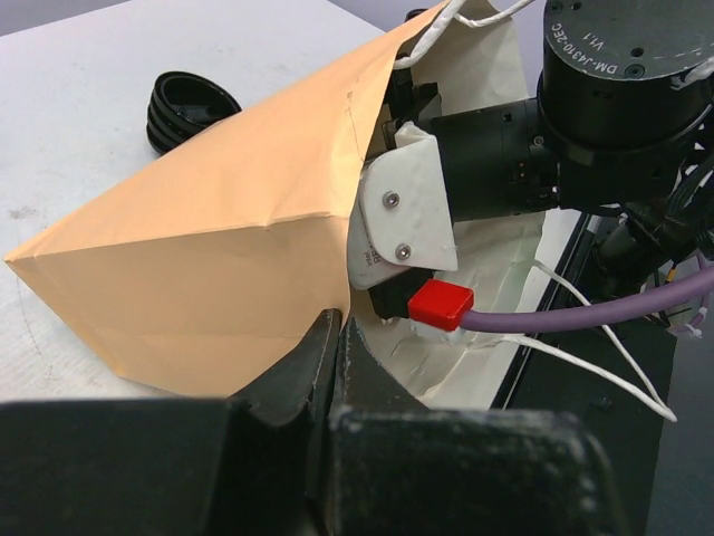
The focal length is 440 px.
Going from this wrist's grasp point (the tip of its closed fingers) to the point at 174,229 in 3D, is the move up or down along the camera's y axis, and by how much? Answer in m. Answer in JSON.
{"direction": "up", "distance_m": 0.035}

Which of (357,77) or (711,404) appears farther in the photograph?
(711,404)

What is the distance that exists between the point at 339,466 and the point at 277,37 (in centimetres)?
74.7

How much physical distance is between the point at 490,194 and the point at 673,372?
0.39 m

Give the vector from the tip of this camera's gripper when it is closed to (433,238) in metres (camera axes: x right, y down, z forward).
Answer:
(0.034, -0.030, 0.011)

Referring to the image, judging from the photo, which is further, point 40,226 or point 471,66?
point 40,226

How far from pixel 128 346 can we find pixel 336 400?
9.60 inches

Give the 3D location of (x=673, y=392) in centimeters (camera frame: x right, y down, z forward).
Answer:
(32.3, 12.1, 44.0)

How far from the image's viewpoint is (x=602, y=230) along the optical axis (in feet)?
1.83

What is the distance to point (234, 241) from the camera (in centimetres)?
15.7

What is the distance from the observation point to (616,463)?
381mm

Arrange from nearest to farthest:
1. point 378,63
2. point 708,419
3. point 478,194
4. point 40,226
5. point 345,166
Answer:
point 345,166, point 378,63, point 478,194, point 40,226, point 708,419

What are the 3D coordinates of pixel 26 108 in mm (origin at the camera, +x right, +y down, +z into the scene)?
(-357, -178, 472)

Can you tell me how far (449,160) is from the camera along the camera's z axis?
0.692 feet

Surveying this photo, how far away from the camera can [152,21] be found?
0.62 m

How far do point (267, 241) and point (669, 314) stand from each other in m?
0.53

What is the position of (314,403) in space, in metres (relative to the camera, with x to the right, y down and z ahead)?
(-0.007, 0.023, 0.076)

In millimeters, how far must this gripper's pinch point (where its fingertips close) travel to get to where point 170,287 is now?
97

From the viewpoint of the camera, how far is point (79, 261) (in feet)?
0.76

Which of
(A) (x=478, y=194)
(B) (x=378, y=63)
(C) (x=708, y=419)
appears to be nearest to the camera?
(B) (x=378, y=63)

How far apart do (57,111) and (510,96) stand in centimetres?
48.5

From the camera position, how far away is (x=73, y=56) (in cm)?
53.9

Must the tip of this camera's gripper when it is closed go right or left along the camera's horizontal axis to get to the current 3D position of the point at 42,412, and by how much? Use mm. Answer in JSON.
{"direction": "left", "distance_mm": 19}

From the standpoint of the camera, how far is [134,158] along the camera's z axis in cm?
46.4

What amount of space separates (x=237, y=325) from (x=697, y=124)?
0.20 metres

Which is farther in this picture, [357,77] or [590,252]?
[590,252]

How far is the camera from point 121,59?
556 millimetres
